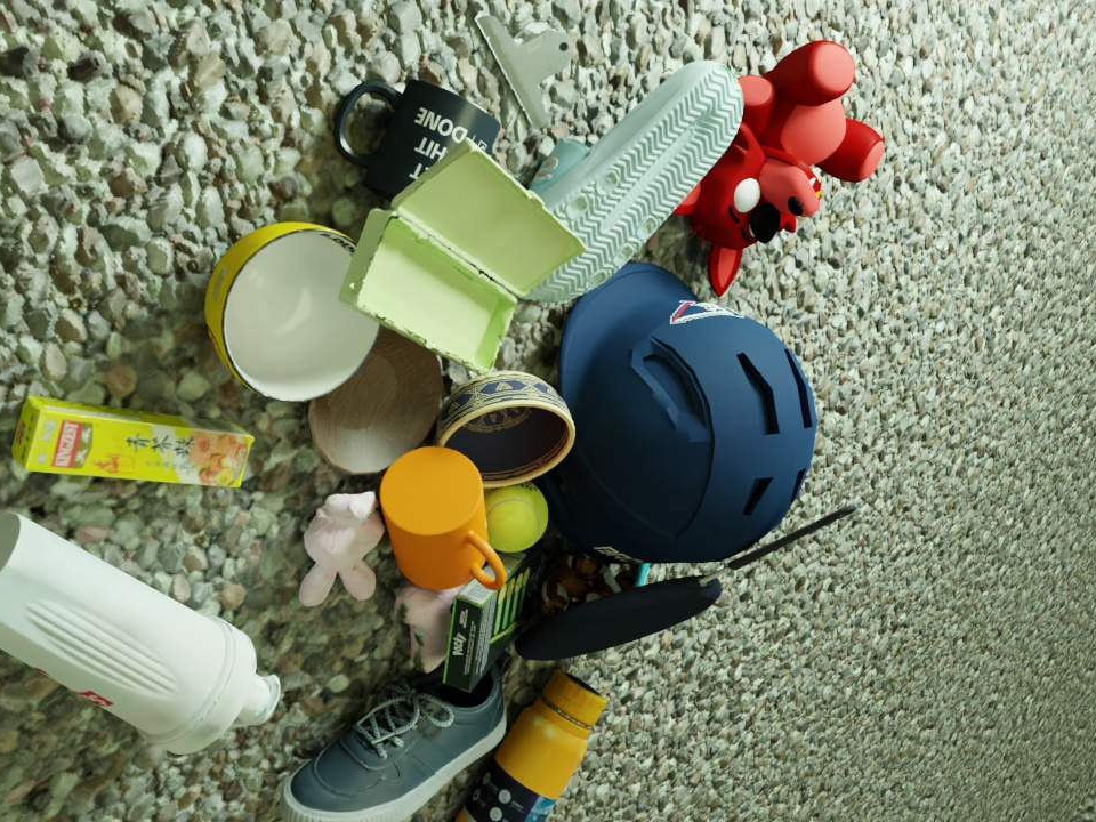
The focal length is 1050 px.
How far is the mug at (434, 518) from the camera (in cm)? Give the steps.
Opposite edges: (419, 447), (454, 588)
True span ≈ 11.2 cm
Span in the image = √((454 - 419)² + (588 - 447)²) = 145 px
Distance from the camera = focal length · true span / span in the image = 1050 · 11.2 / 145 = 81.1 cm
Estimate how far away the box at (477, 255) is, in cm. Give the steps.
Opposite edges: (502, 167), (380, 324)
True span ≈ 13.9 cm
Span in the image = √((502 - 380)² + (324 - 167)²) = 199 px
Distance from the camera = focal length · true span / span in the image = 1050 · 13.9 / 199 = 73.3 cm
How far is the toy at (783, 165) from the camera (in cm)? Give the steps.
Opposite edges: (674, 213), (854, 67)
True span ≈ 20.6 cm
Span in the image = √((854 - 674)² + (213 - 67)²) = 232 px
Distance from the camera = focal length · true span / span in the image = 1050 · 20.6 / 232 = 93.2 cm
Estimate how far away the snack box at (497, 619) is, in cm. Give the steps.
Opposite edges: (534, 547), (466, 692)
True span ≈ 14.0 cm
Span in the image = √((534 - 466)² + (692 - 547)²) = 160 px
Distance from the camera = focal length · true span / span in the image = 1050 · 14.0 / 160 = 91.9 cm
